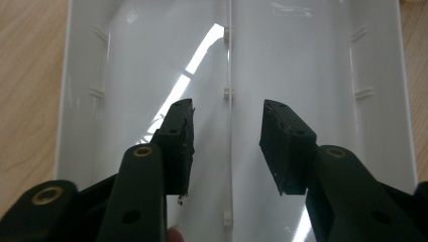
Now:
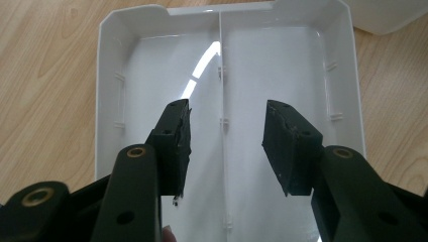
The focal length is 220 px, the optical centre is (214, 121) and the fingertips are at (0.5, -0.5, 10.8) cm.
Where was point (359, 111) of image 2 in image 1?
[404, 80]
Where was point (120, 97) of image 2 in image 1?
[100, 59]
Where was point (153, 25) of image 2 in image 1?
out of view
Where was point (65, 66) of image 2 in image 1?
[31, 20]
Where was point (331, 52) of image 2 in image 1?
[359, 18]
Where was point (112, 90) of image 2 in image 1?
[90, 48]
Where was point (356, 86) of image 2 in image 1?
[399, 51]
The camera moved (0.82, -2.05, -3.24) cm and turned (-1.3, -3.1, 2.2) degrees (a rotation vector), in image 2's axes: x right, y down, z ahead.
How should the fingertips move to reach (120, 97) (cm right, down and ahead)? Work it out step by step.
Same point in image 1: (100, 59)
Lens distortion: small
With the camera's turn undone = (100, 59) rotated by (1.3, 3.1, -2.2) degrees = (112, 59)
Disparity in y = 59 - 97 = -38 px
Pixels from centre = 59 - 121 = -62 px
Depth = (focal length * move down - pixels from centre * move ahead) / disparity = (220 * (-2.05) - (-62) * (-3.24)) / (-38) = (-451 - 200.88) / (-38) = -651.88 / (-38) = 17.2 cm
Right of the camera = (x - centre x) * depth / focal length = (120 - 214) * 17.2 / 220 = -7.3 cm
Down from the camera = (y - centre y) * depth / focal length = (97 - 121) * 17.2 / 220 = -1.9 cm
From the fingertips = (right, down, depth) - fingertips = (-7.3, -1.9, 17.2) - (0.5, -0.5, 10.8) = (-7.8, -1.4, 6.4) cm
Is that point where the fingertips would close? no
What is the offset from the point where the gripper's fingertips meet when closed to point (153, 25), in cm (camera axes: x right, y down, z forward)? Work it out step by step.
Same point in image 1: out of view, so can't triangulate
Depth: about 17.5 cm
Right of the camera = (x - centre x) * depth / focal length = (153 - 214) * 17.5 / 220 = -4.9 cm
Down from the camera = (y - centre y) * depth / focal length = (25 - 121) * 17.5 / 220 = -7.6 cm
From the fingertips = (right, down, depth) - fingertips = (-4.9, -7.6, 17.5) - (0.5, -0.5, 10.8) = (-5.4, -7.1, 6.7) cm
Is that point where the fingertips would close? no
